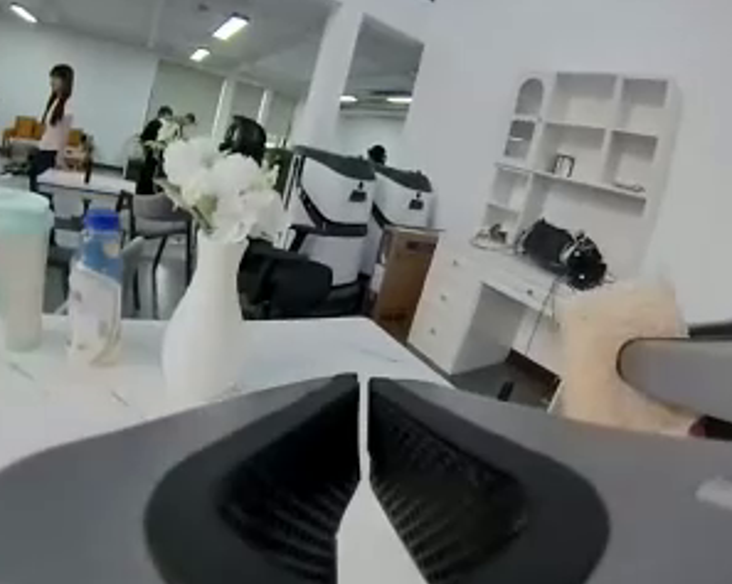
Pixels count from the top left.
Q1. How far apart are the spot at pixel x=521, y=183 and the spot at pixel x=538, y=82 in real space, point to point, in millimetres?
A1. 709 millimetres

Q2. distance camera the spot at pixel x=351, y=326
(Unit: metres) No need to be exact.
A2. 0.78 metres

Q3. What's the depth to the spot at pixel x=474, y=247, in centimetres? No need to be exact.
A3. 213 centimetres

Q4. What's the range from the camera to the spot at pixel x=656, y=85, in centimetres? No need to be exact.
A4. 156 centimetres

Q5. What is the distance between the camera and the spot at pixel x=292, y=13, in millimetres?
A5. 2972 millimetres

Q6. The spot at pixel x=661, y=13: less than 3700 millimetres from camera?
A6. yes

